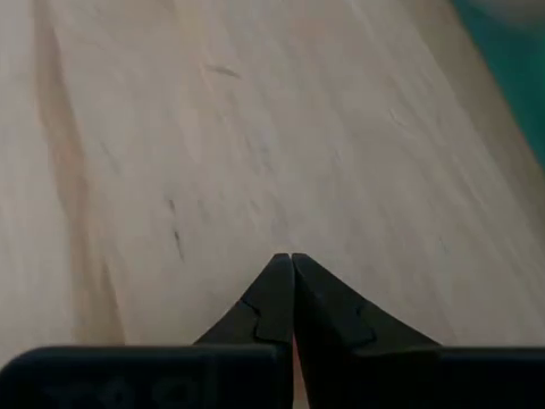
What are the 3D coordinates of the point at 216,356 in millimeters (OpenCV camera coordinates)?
(-5, 14, 35)

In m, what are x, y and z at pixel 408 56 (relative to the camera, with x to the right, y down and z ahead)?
(0.053, -0.058, 0.148)

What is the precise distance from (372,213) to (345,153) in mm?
23

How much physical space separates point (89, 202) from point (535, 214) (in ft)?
0.499

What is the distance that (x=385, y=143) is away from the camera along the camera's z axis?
0.135 meters

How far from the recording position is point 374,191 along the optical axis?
0.129 m

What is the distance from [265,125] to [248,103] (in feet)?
0.034

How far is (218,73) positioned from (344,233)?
0.240 feet

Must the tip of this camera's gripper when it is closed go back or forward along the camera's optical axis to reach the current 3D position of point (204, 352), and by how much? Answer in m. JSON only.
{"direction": "back", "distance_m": 0.074}

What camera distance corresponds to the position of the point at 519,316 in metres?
0.121

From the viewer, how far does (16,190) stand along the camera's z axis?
0.113m

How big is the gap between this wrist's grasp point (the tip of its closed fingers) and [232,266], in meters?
0.018

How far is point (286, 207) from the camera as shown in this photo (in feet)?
0.403

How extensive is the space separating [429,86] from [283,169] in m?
0.068

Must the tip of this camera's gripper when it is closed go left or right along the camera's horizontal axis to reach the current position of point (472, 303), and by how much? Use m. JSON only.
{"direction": "right", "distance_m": 0.059}

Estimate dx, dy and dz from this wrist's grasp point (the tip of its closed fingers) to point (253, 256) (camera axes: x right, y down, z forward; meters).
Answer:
(-0.011, -0.003, 0.007)

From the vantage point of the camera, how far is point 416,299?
11.9cm

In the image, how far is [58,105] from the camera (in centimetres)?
12.3

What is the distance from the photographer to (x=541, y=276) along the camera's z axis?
12.7cm

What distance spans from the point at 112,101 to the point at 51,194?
0.038 meters

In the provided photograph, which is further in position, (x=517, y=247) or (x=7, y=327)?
(x=517, y=247)

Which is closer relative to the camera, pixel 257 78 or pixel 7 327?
pixel 7 327

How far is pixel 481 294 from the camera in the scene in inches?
4.81

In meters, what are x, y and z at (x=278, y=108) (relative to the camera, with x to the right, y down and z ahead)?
(0.002, -0.034, 0.134)
